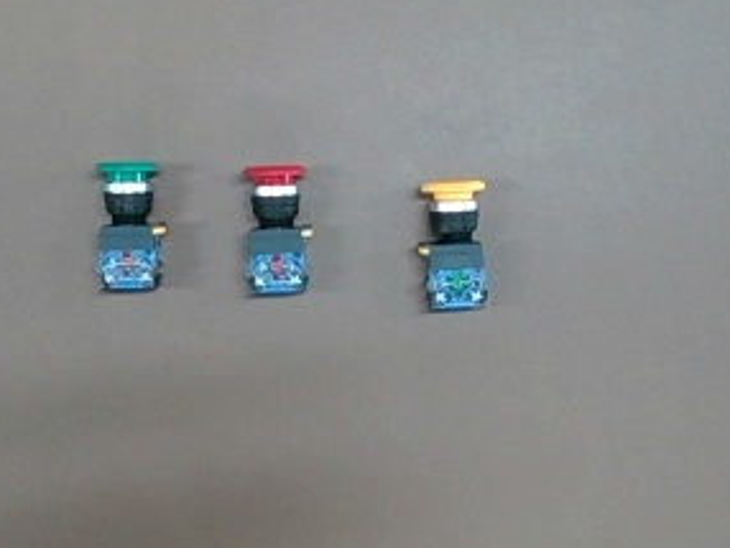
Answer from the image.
Along the camera's viewing axis, point (264, 75) is 614 millimeters out.
The camera is separated from the yellow button at (450, 248) by 594 millimeters.
The actual distance between point (404, 194) and the yellow button at (450, 248) is close to 51 millimeters.
In camera coordinates, point (491, 312) has a depth of 626 millimeters.
From the viewpoint of this photo, point (144, 319) is 623 millimeters away.
